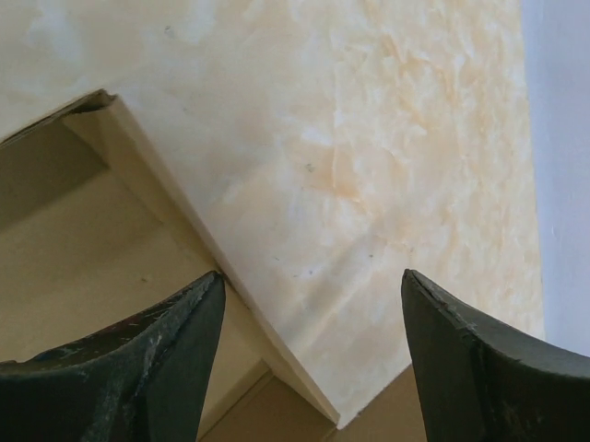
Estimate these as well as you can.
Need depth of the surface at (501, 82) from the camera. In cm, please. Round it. 34 cm
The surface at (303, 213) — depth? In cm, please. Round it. 24 cm
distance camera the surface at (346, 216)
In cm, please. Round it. 26 cm
